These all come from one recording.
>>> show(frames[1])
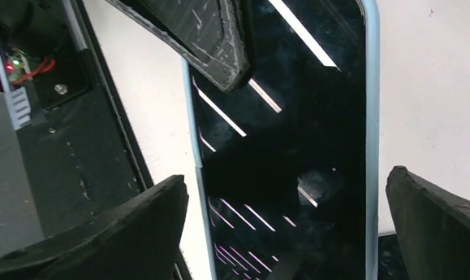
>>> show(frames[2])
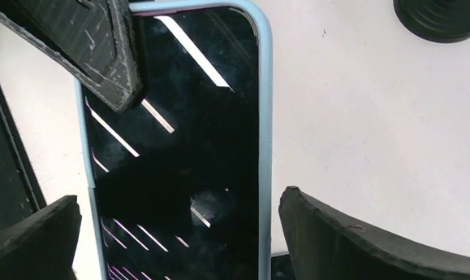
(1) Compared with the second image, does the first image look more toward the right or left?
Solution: Left
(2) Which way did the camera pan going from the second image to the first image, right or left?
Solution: Left
